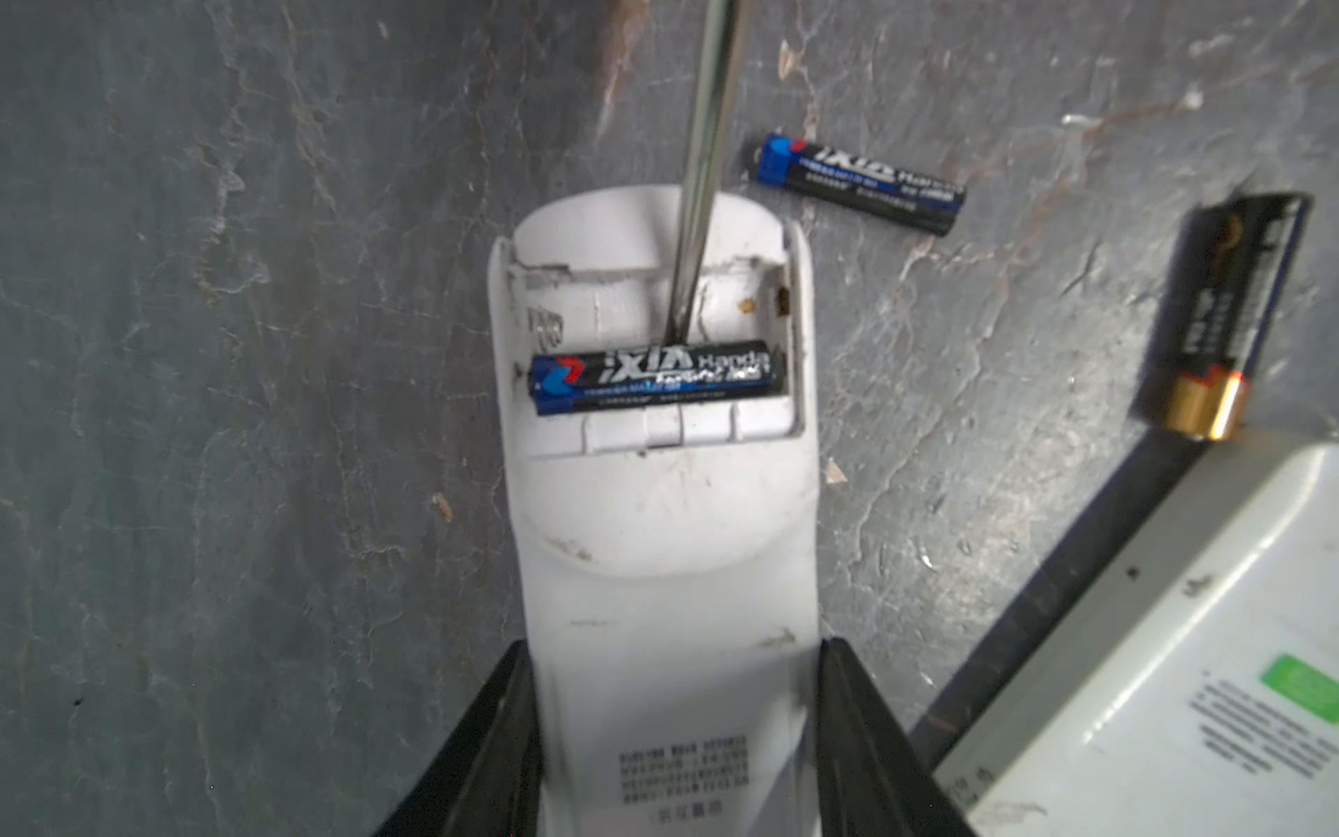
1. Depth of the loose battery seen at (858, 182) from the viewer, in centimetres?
9.7 centimetres
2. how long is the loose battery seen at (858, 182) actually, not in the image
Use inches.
1.9 inches
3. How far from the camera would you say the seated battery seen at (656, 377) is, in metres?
0.076 metres
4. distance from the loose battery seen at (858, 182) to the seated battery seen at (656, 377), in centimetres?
6.1 centimetres
